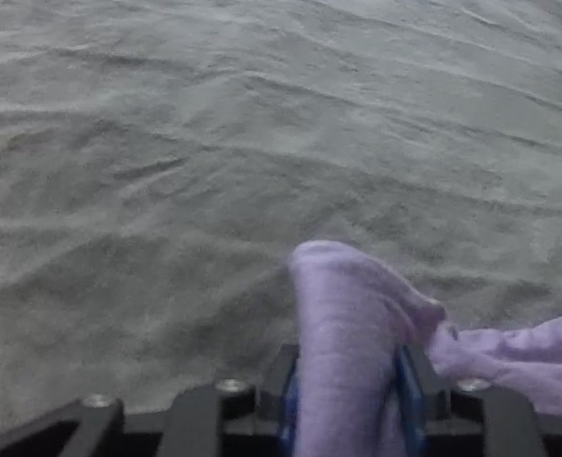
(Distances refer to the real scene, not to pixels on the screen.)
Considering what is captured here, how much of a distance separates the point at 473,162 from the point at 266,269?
144 mm

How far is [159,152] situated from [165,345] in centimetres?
8.9

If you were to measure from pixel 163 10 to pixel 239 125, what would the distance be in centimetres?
11.1

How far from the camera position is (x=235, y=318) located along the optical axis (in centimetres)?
18.6

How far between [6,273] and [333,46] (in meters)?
0.238

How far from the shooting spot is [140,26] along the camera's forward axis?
0.991 ft

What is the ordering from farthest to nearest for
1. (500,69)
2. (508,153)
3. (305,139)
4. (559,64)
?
(559,64) > (500,69) > (508,153) > (305,139)

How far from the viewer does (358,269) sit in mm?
159

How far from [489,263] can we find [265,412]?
163 mm

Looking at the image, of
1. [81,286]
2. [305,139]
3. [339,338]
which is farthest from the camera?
[305,139]

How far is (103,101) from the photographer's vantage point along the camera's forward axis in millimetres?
247

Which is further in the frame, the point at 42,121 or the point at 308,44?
the point at 308,44

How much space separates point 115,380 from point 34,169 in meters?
0.090

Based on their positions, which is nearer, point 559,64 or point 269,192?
point 269,192

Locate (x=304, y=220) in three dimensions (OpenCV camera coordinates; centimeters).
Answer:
(0.9, -0.3, 22.7)

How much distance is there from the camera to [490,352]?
0.178m

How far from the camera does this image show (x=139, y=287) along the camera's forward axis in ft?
0.607

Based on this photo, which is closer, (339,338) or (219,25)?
(339,338)

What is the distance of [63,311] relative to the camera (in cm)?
17.0

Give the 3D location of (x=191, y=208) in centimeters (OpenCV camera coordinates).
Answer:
(-3.2, -0.7, 21.7)

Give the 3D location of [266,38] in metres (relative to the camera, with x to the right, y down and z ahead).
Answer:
(-0.009, -0.104, 0.327)

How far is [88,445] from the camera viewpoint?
0.258ft

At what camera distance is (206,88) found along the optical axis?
0.275 meters
